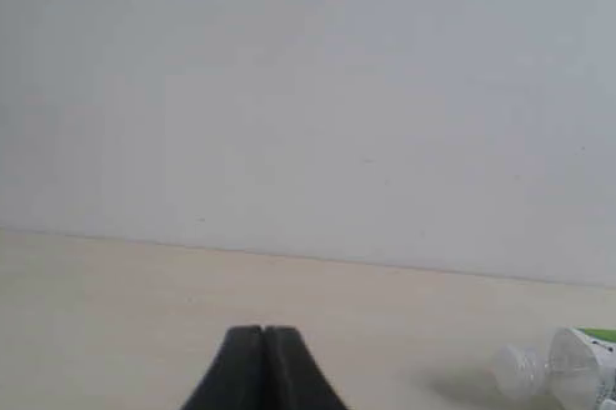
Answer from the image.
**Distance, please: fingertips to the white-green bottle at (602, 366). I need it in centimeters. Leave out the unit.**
44.2

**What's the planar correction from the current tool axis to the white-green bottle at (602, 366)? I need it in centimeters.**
right by 25.5 and down by 20.5

